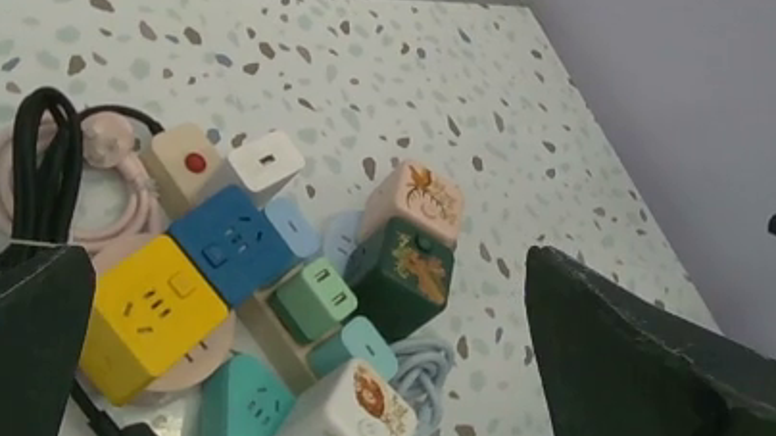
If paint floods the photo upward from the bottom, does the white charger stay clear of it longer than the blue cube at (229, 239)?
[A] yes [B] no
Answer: A
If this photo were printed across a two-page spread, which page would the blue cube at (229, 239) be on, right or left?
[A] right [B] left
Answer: B
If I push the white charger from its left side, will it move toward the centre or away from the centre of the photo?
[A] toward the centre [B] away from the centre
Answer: A
